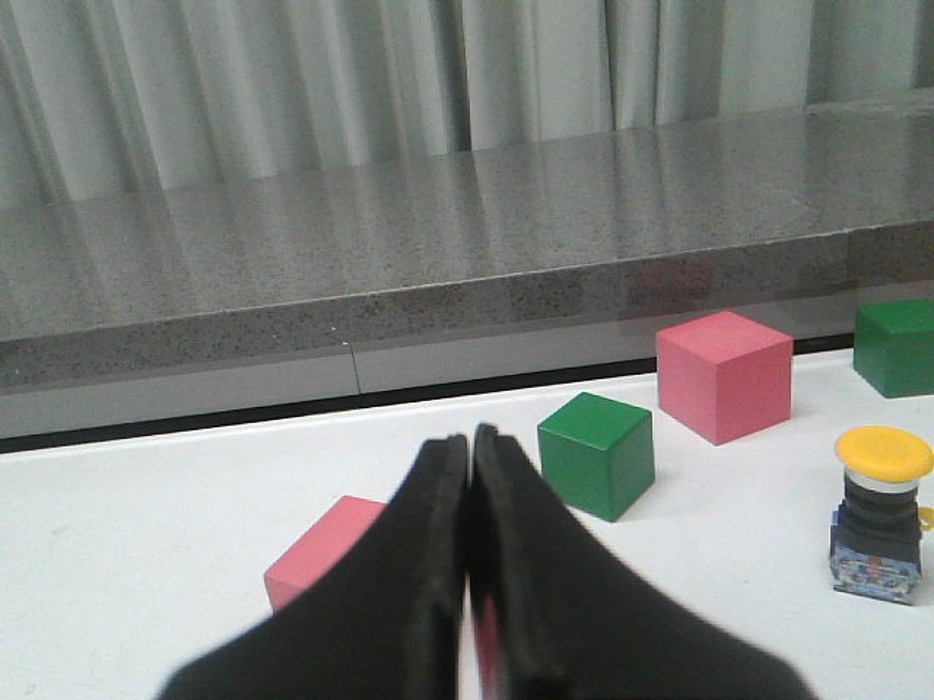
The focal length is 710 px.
> Taking the yellow cap at pixel column 883, row 452 as the reference point, is the green cube at pixel column 594, row 441 to the right or to the left in the picture?
left
> Left or right: which way does the yellow cap at pixel column 883, row 452 travel to reach the pink cube at pixel column 724, row 363 in this shot?
left
> Can you confirm whether the green cube at pixel column 594, row 441 is wider than 4 cm? Answer yes or no.
Yes
